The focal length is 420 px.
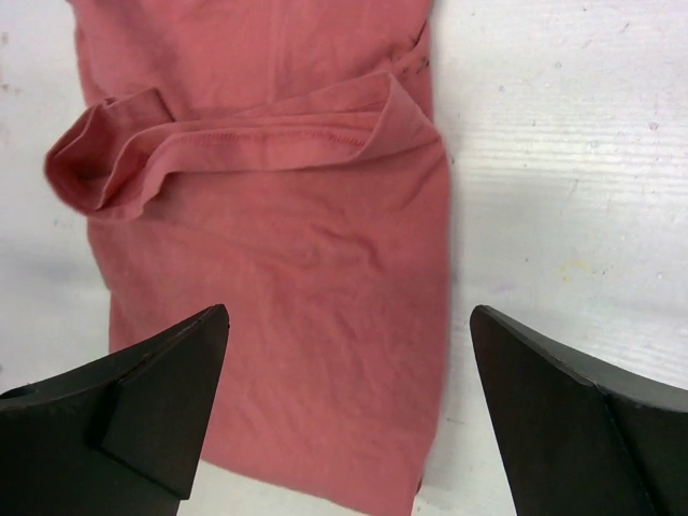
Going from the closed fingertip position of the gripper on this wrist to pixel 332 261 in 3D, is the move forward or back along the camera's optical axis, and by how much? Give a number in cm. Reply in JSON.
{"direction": "forward", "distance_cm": 9.7}

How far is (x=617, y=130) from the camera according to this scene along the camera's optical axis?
0.192 meters

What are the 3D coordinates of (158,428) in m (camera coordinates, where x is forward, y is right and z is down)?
(0.097, -0.045, 0.038)

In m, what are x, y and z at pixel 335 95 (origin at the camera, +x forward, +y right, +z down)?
(0.227, -0.009, -0.091)

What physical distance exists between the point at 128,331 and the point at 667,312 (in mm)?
345

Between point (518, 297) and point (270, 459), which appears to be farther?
point (270, 459)

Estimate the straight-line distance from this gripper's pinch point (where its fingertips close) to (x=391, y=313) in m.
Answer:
0.097

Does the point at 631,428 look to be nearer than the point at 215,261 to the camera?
Yes

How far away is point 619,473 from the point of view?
2.67 inches

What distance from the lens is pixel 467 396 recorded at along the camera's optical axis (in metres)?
0.239

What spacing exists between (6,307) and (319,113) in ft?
1.220

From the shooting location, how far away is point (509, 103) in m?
0.208

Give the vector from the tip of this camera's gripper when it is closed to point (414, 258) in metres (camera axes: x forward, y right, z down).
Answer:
(0.083, 0.035, -0.021)

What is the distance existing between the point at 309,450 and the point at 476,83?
0.239 metres

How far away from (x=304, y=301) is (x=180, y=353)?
0.148 m

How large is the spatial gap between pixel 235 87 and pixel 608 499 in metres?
0.255

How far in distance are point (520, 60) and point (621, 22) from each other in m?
0.043

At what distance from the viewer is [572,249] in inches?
8.17

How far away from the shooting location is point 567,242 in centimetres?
20.8

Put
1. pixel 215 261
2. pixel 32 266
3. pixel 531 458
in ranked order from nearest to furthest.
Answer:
pixel 531 458
pixel 215 261
pixel 32 266

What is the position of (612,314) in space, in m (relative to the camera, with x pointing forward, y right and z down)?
(0.205, 0.127, 0.024)

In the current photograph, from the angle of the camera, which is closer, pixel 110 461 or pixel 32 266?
pixel 110 461

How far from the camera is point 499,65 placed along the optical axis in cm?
20.7

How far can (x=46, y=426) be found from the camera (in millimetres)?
62

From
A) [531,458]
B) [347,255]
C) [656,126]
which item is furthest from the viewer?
[347,255]

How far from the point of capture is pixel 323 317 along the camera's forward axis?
0.834ft

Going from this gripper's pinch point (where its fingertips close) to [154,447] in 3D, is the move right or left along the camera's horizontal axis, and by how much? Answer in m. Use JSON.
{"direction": "left", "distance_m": 0.044}
